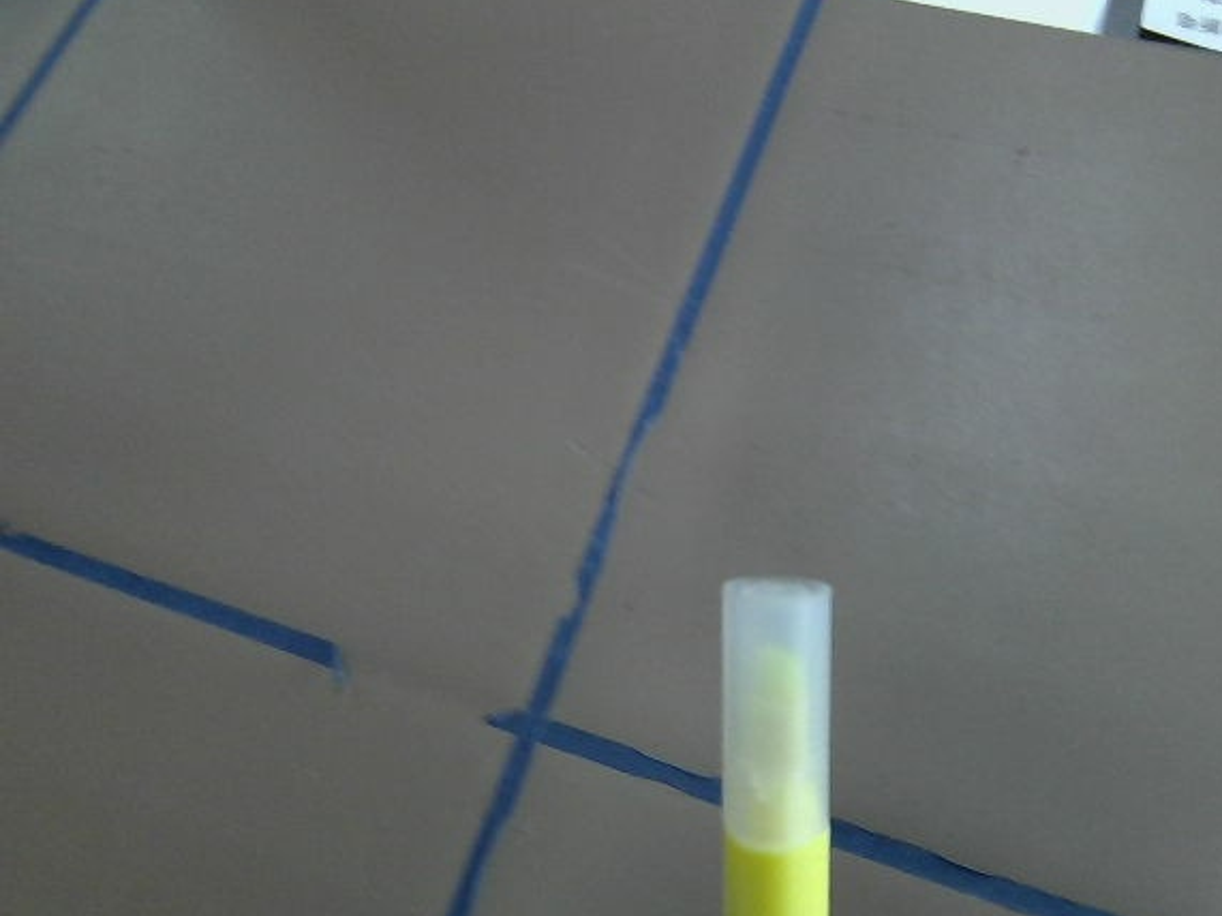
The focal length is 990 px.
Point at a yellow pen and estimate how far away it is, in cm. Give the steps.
Location: (777, 621)
Edge pixels: (724, 789), (827, 789)
Size in the image = 827 - 724 = 103 px
Physical size ≈ 1.4 cm
Distance = focal length · physical size / size in the image = 990 · 1.4 / 103 = 13.5 cm
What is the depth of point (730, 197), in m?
0.477
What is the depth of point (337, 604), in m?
0.421
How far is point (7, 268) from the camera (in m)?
0.505
